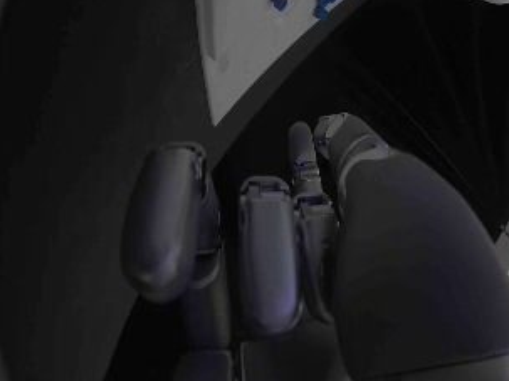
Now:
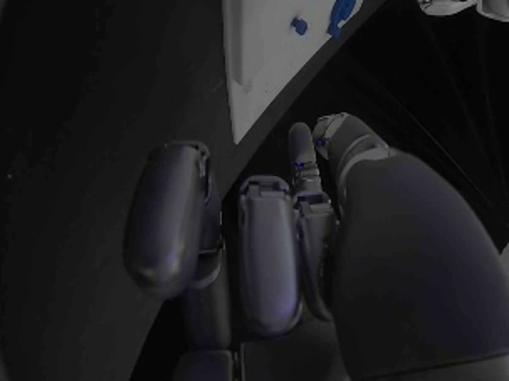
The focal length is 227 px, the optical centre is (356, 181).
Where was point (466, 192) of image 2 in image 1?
[455, 186]
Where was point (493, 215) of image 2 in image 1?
[482, 211]
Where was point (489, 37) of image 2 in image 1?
[483, 32]
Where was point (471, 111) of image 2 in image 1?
[462, 105]
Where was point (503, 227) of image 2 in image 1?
[493, 224]
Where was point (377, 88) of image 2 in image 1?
[367, 77]
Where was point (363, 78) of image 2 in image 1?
[354, 67]
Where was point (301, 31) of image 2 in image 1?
[280, 6]
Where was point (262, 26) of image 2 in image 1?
out of view
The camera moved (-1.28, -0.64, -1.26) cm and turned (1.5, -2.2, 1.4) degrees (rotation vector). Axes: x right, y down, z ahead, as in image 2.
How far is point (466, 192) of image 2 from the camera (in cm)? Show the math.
Match in image 1: (455, 186)
Lens distortion: too large to triangulate
Depth ≈ 99.6 cm
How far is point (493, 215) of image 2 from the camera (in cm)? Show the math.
Match in image 1: (482, 211)
Lens distortion: too large to triangulate
Depth ≈ 108.2 cm
